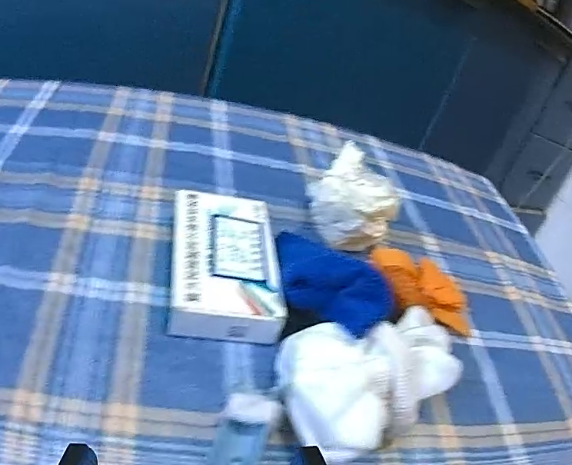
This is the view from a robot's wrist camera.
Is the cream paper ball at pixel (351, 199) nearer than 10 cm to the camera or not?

no

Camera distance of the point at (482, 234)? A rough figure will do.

40 cm

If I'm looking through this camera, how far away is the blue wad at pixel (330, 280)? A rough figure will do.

20 cm

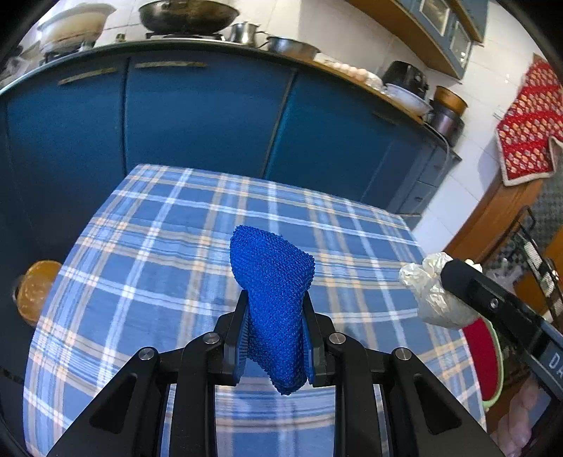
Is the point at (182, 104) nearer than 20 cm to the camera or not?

no

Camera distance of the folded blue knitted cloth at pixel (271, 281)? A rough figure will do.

11 cm

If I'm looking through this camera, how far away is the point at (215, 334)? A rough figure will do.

8 cm

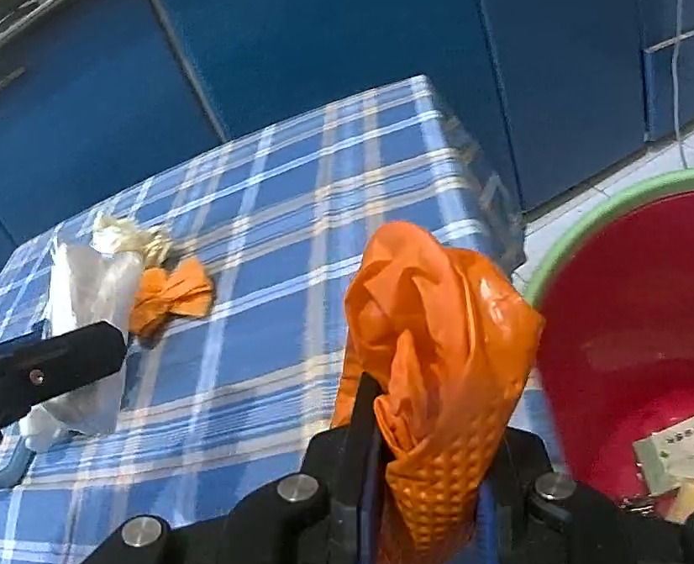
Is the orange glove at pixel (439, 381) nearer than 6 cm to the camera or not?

no

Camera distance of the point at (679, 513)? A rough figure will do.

31 cm

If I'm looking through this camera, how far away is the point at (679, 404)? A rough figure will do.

39 cm

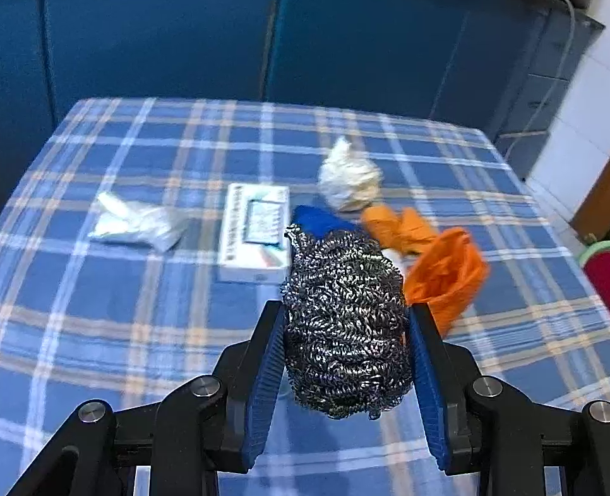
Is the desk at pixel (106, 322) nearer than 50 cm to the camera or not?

yes

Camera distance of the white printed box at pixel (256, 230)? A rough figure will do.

29 cm

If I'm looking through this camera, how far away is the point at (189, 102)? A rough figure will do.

45 cm

